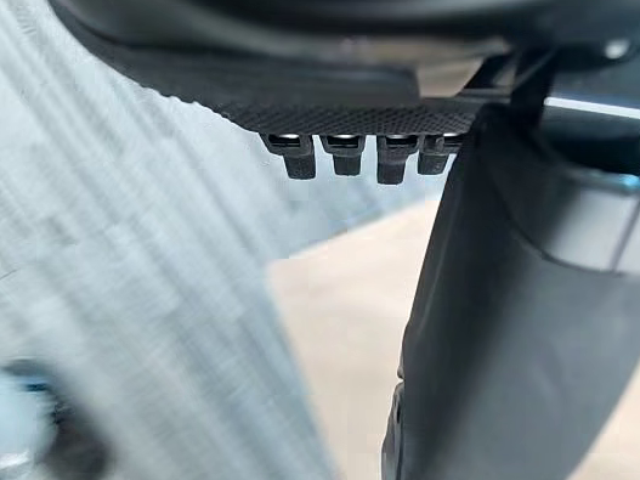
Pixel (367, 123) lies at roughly 7.5 cm from the camera.
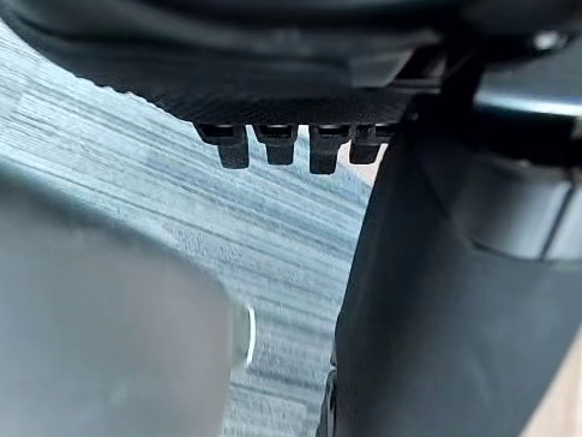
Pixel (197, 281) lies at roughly 10.8 cm from the camera.
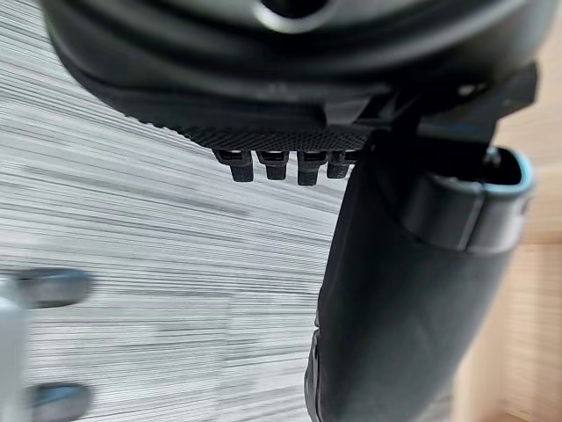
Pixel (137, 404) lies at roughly 53.9 cm from the camera.
